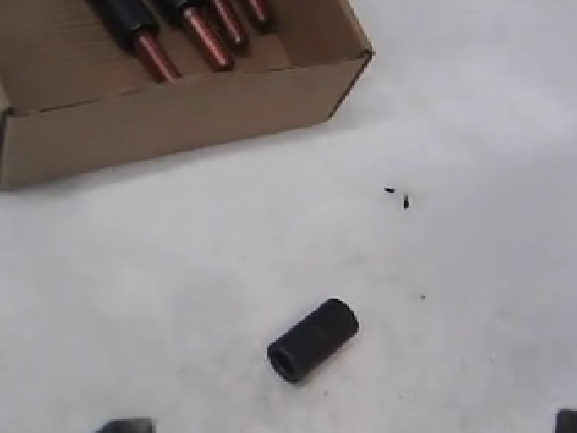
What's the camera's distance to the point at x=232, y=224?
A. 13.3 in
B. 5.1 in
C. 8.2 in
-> A
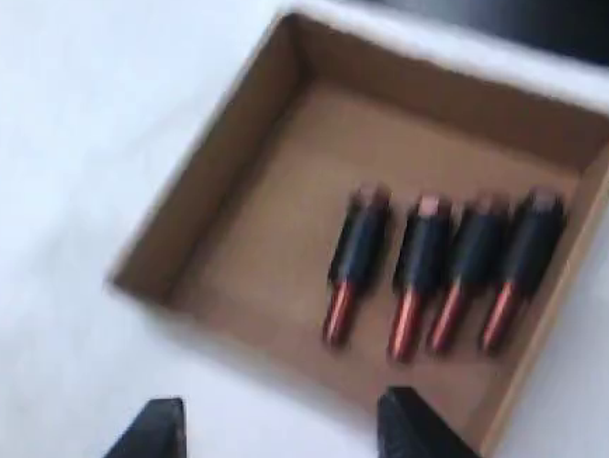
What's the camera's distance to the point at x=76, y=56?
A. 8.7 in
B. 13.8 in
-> B
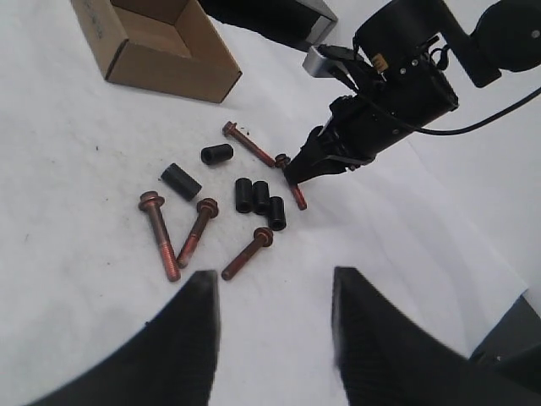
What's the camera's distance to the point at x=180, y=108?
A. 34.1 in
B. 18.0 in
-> B
